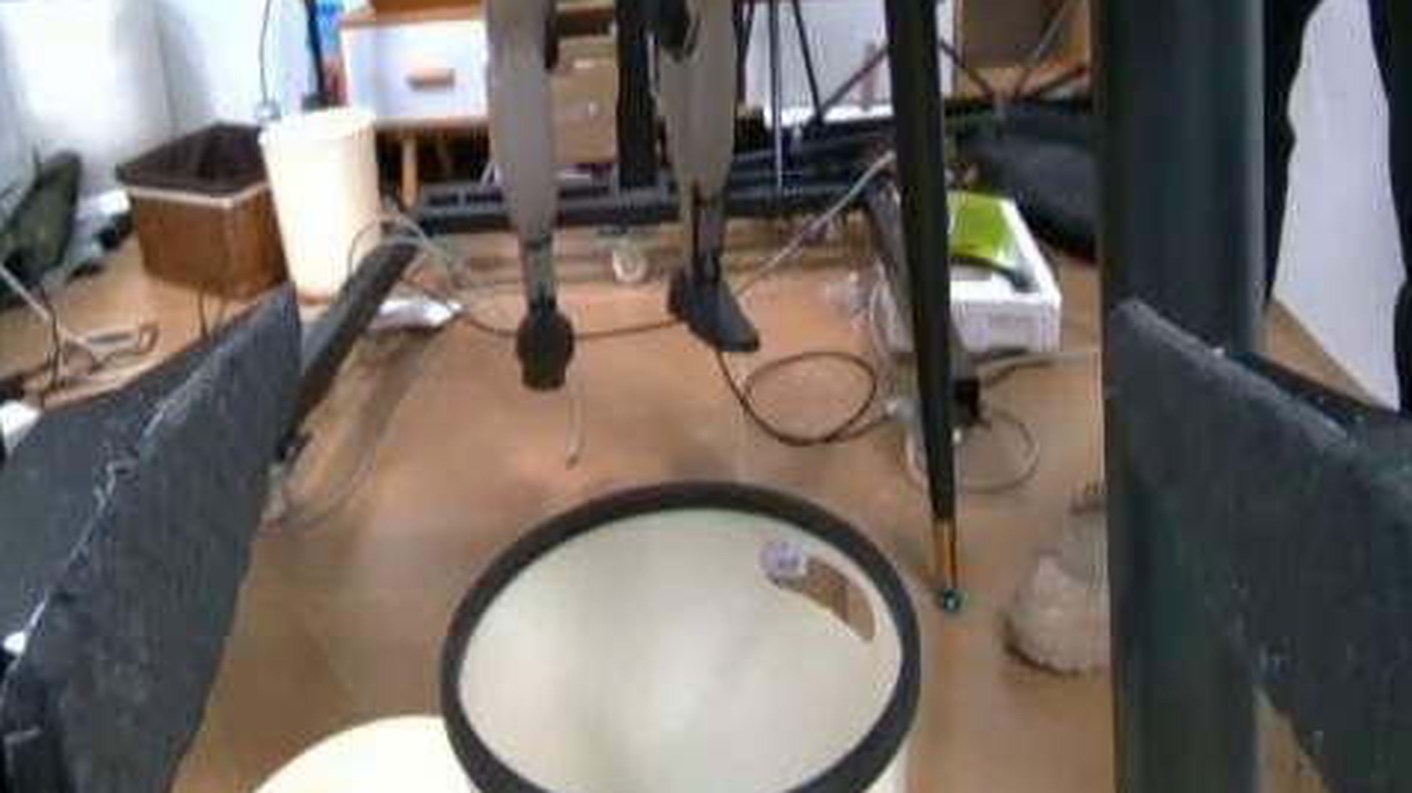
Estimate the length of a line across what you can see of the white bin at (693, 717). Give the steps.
Actual size: about 20.6 cm
Endpoints: (445, 717), (913, 717)
Size in the image = 913 - 445 = 468 px
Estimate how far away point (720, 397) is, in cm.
165.9
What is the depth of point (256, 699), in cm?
115.8
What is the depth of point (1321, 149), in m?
1.691
